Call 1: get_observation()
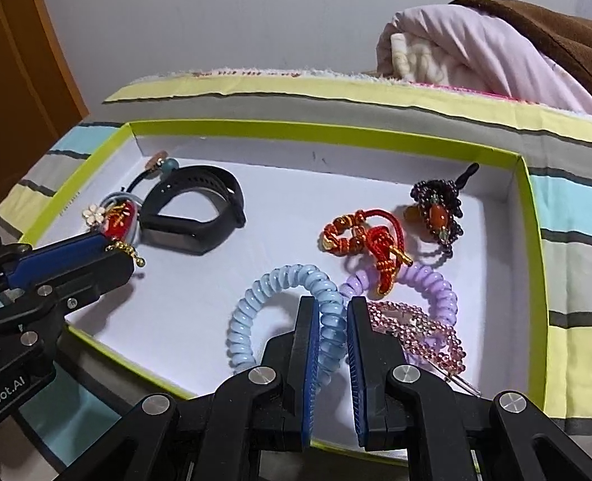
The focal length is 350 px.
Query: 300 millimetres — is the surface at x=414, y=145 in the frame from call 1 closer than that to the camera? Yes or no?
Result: yes
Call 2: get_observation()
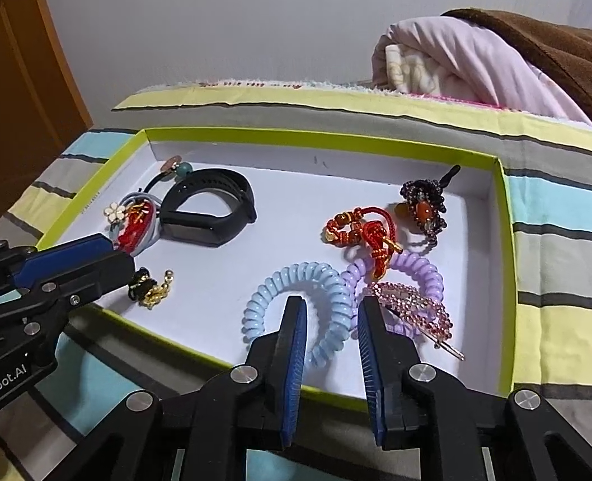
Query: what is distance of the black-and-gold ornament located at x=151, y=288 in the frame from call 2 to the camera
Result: about 185 millimetres
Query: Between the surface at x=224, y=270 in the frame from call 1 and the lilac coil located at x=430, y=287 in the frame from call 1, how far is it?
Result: about 100 millimetres
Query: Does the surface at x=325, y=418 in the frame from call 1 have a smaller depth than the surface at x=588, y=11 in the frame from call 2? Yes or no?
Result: yes
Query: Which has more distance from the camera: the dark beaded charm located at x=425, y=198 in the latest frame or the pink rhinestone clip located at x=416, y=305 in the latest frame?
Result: the dark beaded charm
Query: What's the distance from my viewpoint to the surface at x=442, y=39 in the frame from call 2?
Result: about 428 millimetres
